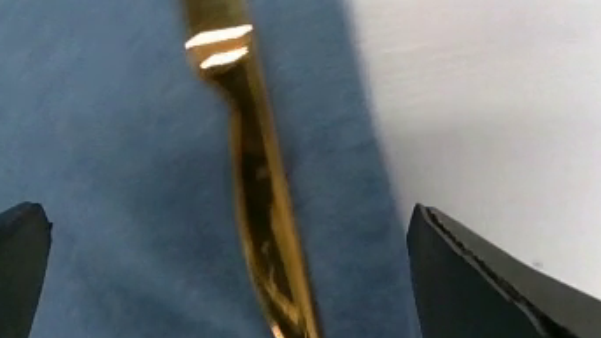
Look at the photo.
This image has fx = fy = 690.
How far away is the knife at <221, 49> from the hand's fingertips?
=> The gap is 70 millimeters.
